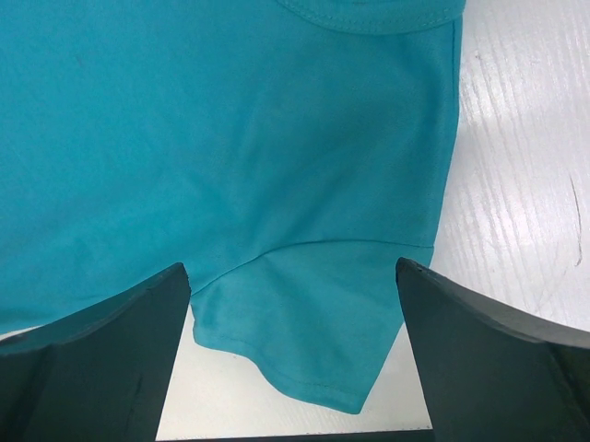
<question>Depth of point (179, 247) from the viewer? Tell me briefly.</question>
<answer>The camera is separated from point (179, 247) by 263 mm.</answer>
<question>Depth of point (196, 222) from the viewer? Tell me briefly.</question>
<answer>The camera is separated from point (196, 222) by 252 mm.</answer>
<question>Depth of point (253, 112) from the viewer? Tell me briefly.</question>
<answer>The camera is separated from point (253, 112) by 214 mm.</answer>
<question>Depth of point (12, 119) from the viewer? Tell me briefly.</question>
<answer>The camera is separated from point (12, 119) by 273 mm.</answer>
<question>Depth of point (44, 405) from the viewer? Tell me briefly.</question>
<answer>The camera is separated from point (44, 405) by 64 mm.</answer>
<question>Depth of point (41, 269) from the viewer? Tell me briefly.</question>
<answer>The camera is separated from point (41, 269) by 321 mm.</answer>
